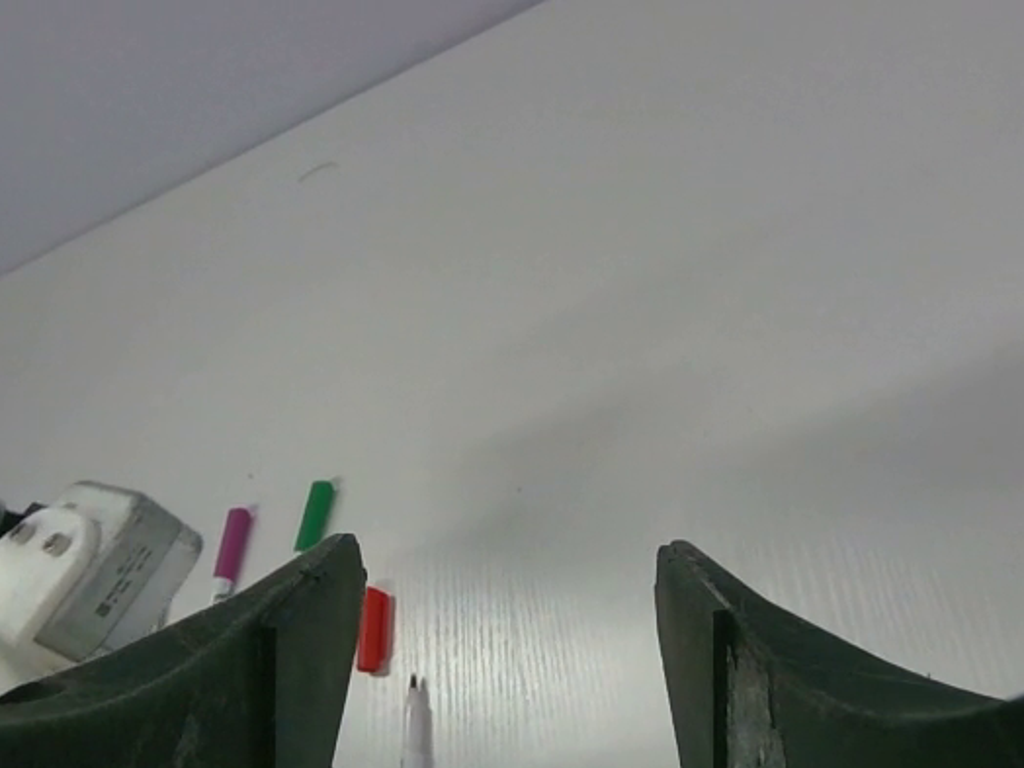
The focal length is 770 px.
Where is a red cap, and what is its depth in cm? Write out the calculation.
Pixel: (378, 606)
Opposite edges: (372, 673), (377, 589)
Size in the image = √((377 - 372)² + (673 - 589)²) = 84 px
True size ≈ 4.1 cm
Distance = focal length × true size / size in the image = 770 × 4.1 / 84 = 37.6 cm
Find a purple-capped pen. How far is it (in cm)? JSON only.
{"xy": [239, 518], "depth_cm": 44.5}
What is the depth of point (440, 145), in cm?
52.6
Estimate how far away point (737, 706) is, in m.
0.09
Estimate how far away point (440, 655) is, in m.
0.36
